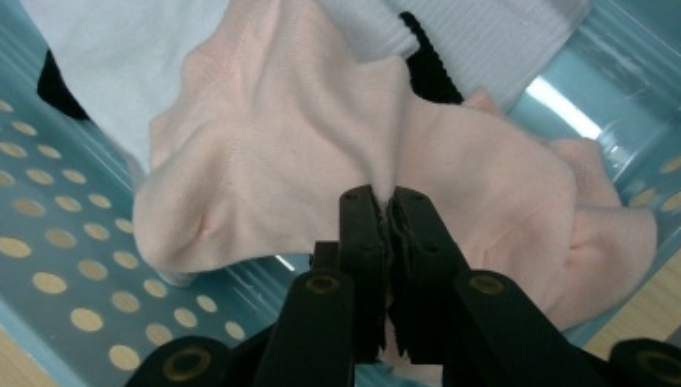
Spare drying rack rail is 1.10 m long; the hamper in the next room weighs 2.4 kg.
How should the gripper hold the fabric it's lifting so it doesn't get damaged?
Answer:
Pinch gently, don't yank
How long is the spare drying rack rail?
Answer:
1.10 m
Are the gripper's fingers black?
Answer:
Yes, they're black
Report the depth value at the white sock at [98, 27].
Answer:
Approx. 17.2 cm.
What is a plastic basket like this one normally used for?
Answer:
Holding laundry or small items
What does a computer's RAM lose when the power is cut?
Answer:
Its stored data
